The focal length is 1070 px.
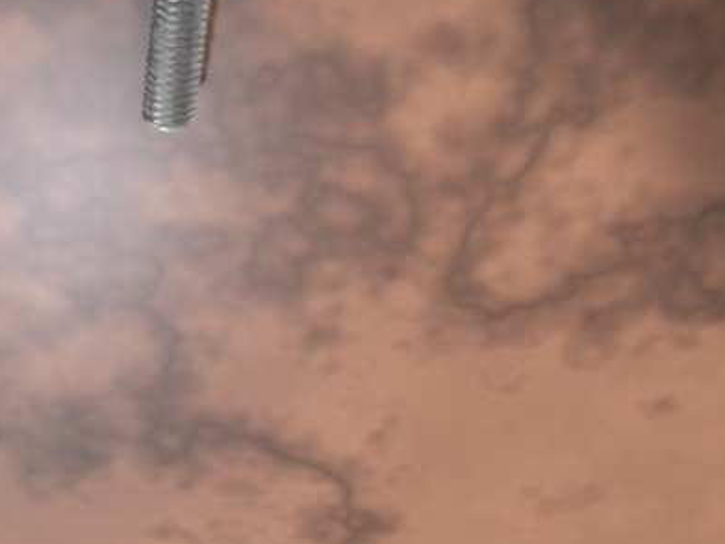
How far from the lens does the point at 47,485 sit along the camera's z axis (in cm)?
31.3

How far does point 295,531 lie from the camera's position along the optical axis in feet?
1.088

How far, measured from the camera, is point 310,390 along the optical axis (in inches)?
11.71

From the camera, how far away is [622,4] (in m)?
0.237

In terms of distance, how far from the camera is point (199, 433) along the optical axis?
304 millimetres

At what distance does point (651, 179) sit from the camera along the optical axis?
0.865ft

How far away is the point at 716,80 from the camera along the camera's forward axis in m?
0.249

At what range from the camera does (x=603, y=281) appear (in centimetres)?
28.1
